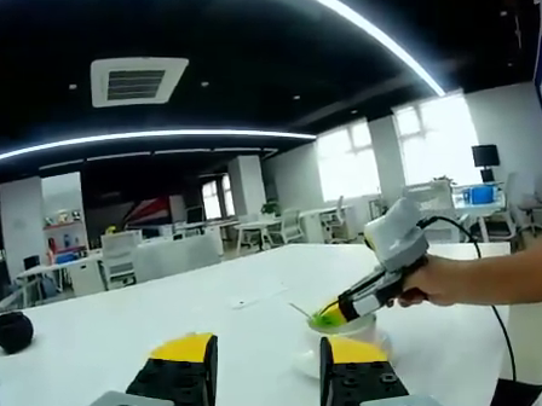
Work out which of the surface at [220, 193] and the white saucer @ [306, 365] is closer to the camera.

white saucer @ [306, 365]

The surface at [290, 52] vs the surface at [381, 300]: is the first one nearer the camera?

no

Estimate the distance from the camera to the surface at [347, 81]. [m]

3.42

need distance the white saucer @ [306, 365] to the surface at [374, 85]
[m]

4.25

